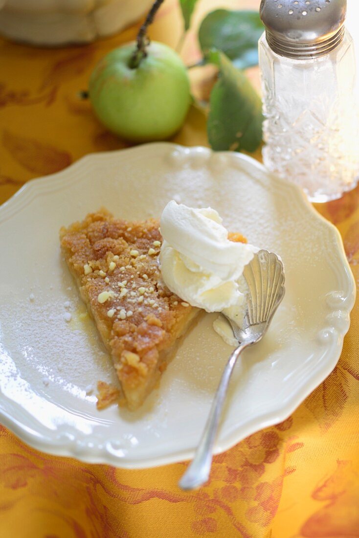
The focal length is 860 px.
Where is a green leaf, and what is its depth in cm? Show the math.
Position in the image: (233, 109)
Opposite edges: (224, 54), (239, 150)
Apparent size = sqrt((239 - 224)**2 + (150 - 54)**2) = 97 px
Actual size ~ 6.4 cm
Distance = focal length * actual size / apparent size = 860 * 6.4 / 97 = 56.7 cm
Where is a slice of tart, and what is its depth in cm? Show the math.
Position in the image: (126, 298)
Opposite edges: (101, 209), (151, 388)
Apparent size = sqrt((151 - 101)**2 + (388 - 209)**2) = 186 px
Actual size ~ 10.3 cm
Distance = focal length * actual size / apparent size = 860 * 10.3 / 186 = 47.6 cm
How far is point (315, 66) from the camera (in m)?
0.488
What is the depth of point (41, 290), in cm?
49.9
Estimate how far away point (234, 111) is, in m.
0.561
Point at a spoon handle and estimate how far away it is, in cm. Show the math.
Position in the image: (210, 431)
Opposite edges: (190, 488), (241, 344)
Apparent size = sqrt((241 - 190)**2 + (488 - 344)**2) = 153 px
Actual size ~ 7.2 cm
Distance = focal length * actual size / apparent size = 860 * 7.2 / 153 = 40.5 cm
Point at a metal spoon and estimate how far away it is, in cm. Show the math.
Position in the image: (246, 335)
Opposite edges: (190, 489), (274, 253)
Apparent size = sqrt((274 - 190)**2 + (489 - 253)**2) = 251 px
Actual size ~ 13.6 cm
Distance = focal length * actual size / apparent size = 860 * 13.6 / 251 = 46.6 cm
